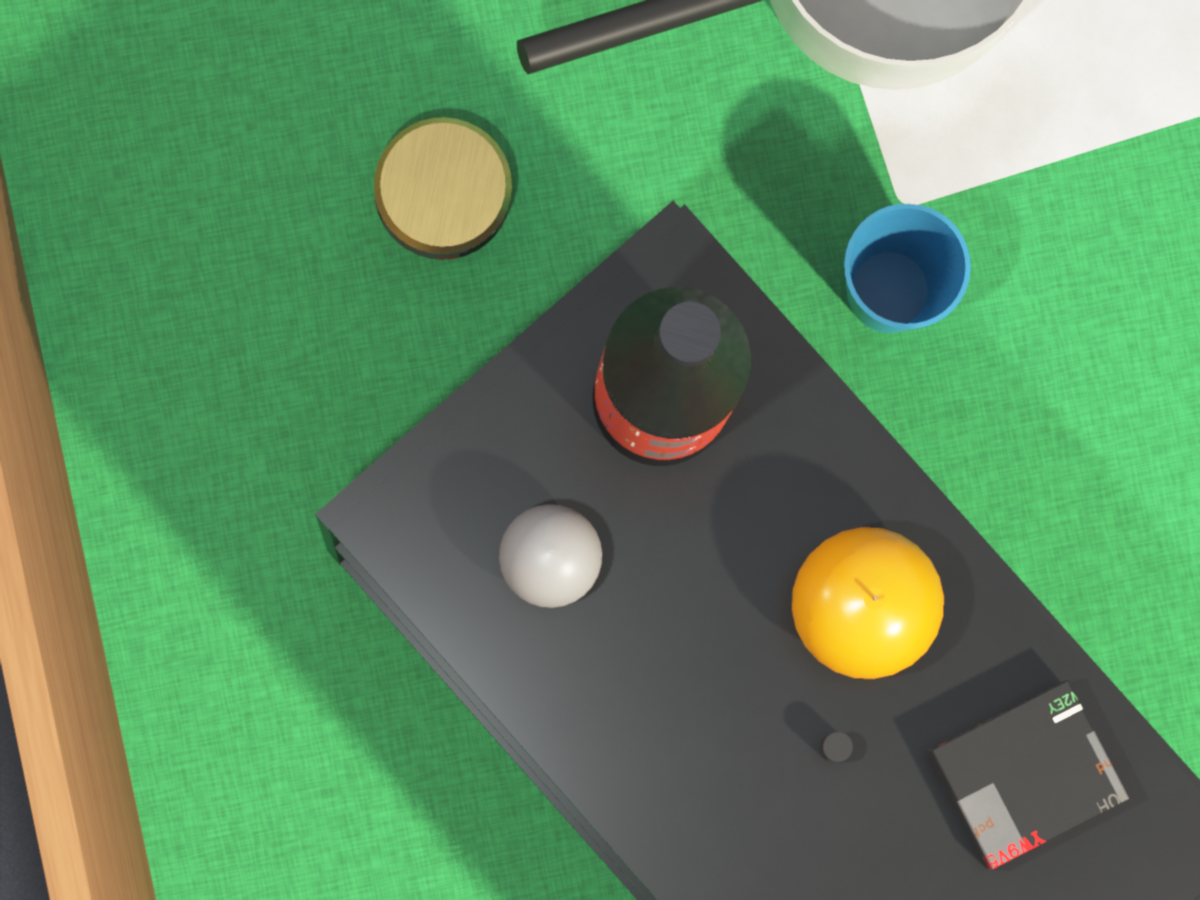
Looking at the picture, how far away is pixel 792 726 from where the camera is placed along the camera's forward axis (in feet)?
8.138

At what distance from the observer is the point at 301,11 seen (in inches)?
109.78

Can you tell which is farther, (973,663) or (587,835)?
(587,835)

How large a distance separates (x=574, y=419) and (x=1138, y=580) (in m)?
0.458

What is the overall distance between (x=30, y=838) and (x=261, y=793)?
663 millimetres

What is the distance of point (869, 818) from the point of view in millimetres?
2477

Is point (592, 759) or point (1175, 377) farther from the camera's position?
point (1175, 377)

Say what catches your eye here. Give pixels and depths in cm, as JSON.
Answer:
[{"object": "cap", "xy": [836, 747], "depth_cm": 245.4}, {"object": "box", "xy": [1027, 774], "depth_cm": 245.5}]

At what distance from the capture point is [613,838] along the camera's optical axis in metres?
2.471

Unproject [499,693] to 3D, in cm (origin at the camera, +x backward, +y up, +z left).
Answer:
(-247.6, -13.5, 5.6)

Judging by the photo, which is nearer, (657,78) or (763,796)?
(763,796)

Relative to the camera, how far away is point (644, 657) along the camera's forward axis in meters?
2.481

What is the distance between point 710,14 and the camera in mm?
2699

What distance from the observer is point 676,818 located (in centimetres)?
247.3

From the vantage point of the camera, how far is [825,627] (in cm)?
242.0

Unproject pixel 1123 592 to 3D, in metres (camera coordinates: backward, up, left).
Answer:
(-2.771, -0.089, -0.325)

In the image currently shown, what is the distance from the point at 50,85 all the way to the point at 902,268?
0.543m

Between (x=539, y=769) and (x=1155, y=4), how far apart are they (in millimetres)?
639
